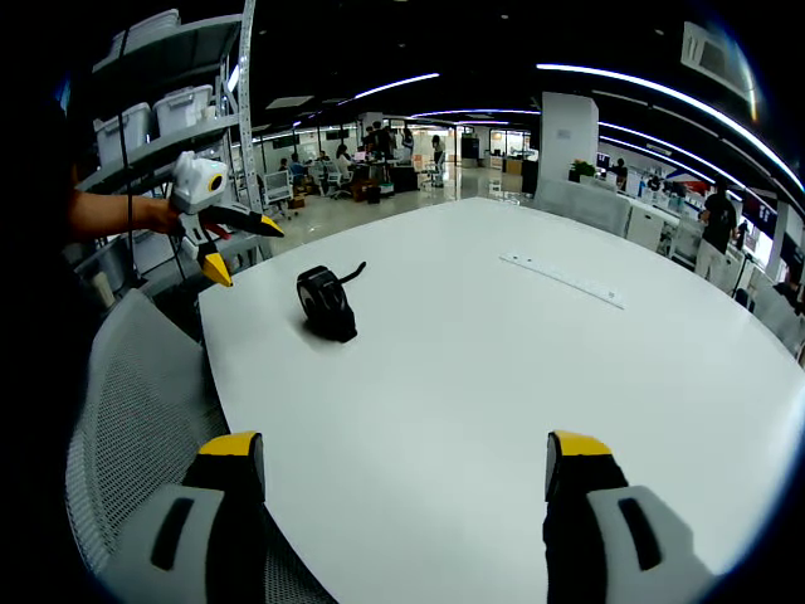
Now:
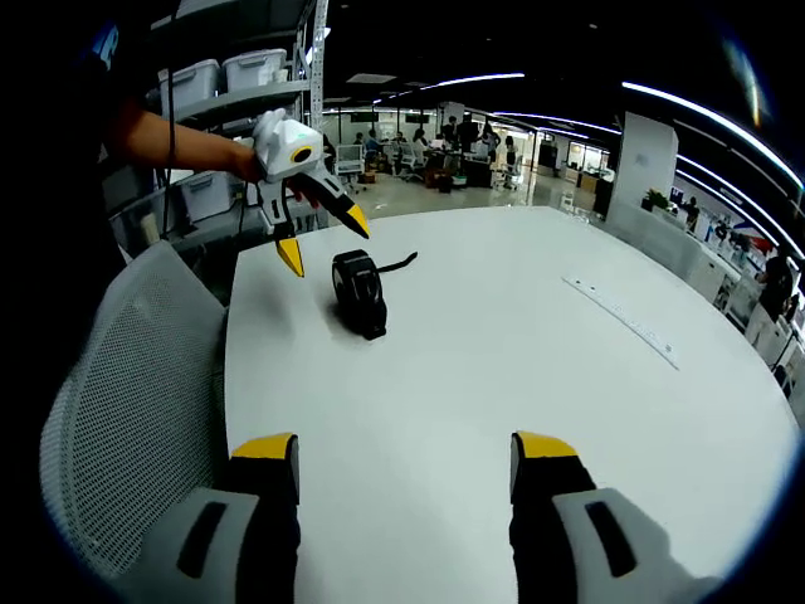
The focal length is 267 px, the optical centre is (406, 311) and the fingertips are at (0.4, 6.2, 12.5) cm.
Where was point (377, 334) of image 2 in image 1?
[350, 336]
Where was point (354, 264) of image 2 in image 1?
[318, 279]
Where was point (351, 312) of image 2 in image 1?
[323, 322]
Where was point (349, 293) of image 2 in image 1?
[318, 305]
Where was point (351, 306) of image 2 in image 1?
[321, 317]
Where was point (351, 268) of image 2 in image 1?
[317, 282]
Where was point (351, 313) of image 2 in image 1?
[323, 323]
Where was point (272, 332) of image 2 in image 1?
[253, 355]
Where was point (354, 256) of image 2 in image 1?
[316, 271]
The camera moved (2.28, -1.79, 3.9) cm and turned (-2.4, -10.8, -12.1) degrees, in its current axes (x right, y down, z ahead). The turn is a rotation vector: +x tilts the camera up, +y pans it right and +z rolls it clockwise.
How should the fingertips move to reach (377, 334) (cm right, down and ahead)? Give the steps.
Match in image 1: (350, 336)
Lens distortion: small
With the camera's turn undone = (350, 336) rotated by (2.4, 10.8, 12.1) degrees = (398, 318)
Parallax in x = 398 - 377 = 21 px
Pixels from centre = 398 - 406 = -8 px
Depth = (focal length * move right - pixels from centre * move ahead) / parallax = (267 * 2.28 - (-8) * 3.9) / 21 = (608.76 - (-31.2)) / 21 = 639.96 / 21 = 30.5 cm
Right of the camera = (x - centre x) * depth / focal length = (377 - 406) * 30.5 / 267 = -3.3 cm
Down from the camera = (y - centre y) * depth / focal length = (334 - 311) * 30.5 / 267 = 2.6 cm
From the fingertips = (right, down, depth) - fingertips = (-3.3, 2.6, 30.5) - (0.4, 6.2, 12.5) = (-3.7, -3.6, 18.0) cm
Between the fingers? no
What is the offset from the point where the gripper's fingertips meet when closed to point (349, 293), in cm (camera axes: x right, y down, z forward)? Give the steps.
Match in image 1: (318, 305)
Lens distortion: too large to triangulate
Depth by eye ~ 29.9 cm
Right of the camera ~ -6.6 cm
Down from the camera ~ -2.0 cm
From the fingertips = (right, down, depth) - fingertips = (-6.6, -2.0, 29.9) - (0.4, 6.2, 12.5) = (-7.0, -8.2, 17.4) cm
Between the fingers? no
